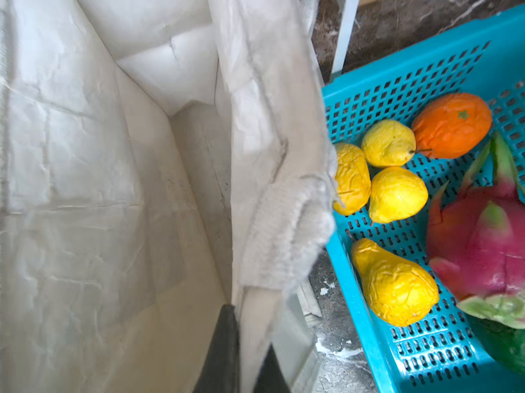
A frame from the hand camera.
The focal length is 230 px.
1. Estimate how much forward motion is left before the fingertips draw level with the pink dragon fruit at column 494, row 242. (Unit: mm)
88
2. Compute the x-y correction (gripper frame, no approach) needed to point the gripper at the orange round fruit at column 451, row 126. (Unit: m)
right: 0.232 and up: 0.035
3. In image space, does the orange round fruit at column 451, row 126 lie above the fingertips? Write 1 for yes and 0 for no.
1
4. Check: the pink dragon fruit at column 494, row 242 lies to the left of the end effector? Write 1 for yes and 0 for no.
0
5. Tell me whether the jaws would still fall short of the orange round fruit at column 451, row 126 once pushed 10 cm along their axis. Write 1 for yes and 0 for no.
1
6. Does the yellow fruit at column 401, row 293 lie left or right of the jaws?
right
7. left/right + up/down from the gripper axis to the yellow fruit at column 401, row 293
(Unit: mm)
right: 156 and down: 90
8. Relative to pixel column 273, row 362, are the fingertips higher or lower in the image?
higher
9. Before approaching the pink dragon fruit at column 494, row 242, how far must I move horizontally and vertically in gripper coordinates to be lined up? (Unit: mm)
right: 215 and down: 34
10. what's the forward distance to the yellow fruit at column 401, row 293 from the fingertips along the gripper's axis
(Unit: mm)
89
